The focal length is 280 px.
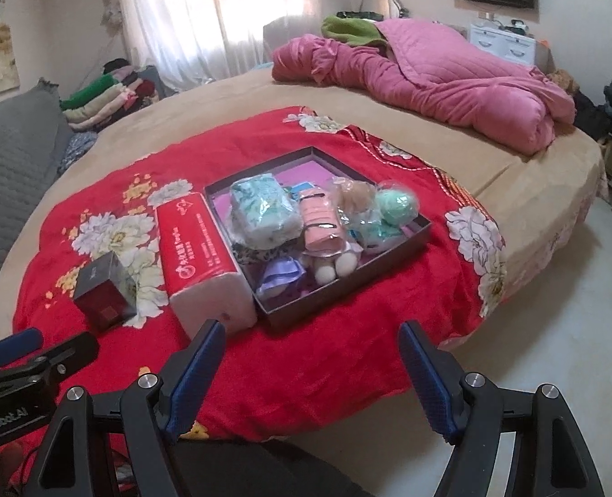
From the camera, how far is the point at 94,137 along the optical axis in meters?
1.230

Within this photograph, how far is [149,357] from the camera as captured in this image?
264 millimetres

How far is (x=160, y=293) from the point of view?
1.123ft

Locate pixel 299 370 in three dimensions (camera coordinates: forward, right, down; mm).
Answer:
(255, -7, 119)

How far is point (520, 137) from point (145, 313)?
782 millimetres

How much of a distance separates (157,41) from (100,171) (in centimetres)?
211.4

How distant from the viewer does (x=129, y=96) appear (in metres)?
1.458

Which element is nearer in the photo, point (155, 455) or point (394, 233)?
point (155, 455)

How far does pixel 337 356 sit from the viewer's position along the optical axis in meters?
0.261

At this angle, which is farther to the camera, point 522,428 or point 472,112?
point 472,112

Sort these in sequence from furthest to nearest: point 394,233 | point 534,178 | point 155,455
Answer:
point 534,178 → point 394,233 → point 155,455

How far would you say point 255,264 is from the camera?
289 millimetres

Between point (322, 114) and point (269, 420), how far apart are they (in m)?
0.766

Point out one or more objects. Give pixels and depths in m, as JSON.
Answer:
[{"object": "crumpled pink quilted duvet", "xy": [456, 75], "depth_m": 0.613}, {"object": "small lilac satin pouch", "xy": [279, 276], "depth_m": 0.279}, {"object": "round bed", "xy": [524, 174], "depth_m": 0.420}]

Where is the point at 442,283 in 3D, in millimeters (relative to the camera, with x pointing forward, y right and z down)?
(297, 158, 40)

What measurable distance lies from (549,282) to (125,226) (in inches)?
51.80

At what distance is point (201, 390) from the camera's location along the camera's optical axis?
84 millimetres

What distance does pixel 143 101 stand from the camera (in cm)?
158.8
